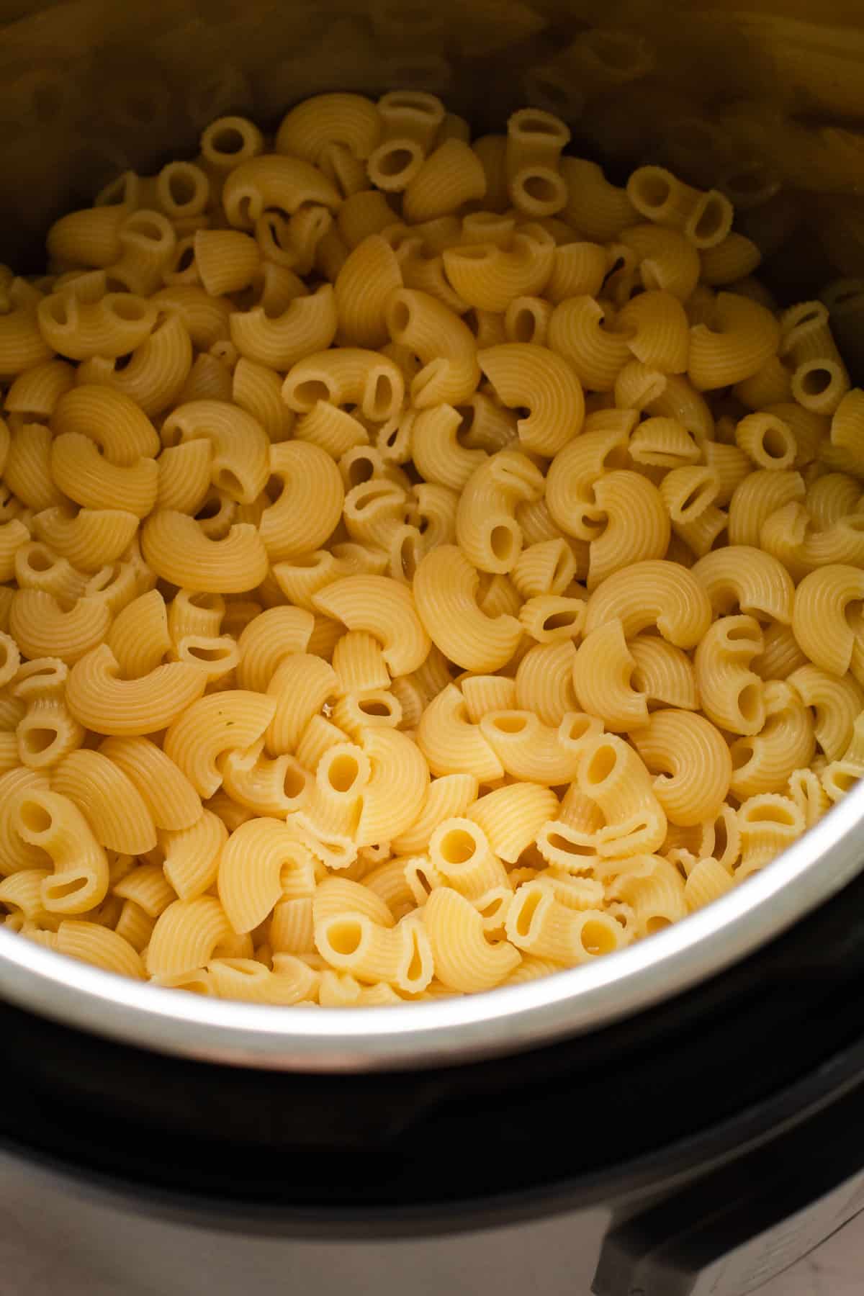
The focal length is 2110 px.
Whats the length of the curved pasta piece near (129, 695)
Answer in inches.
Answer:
1 inch
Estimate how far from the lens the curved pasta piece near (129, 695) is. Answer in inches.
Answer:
17 inches
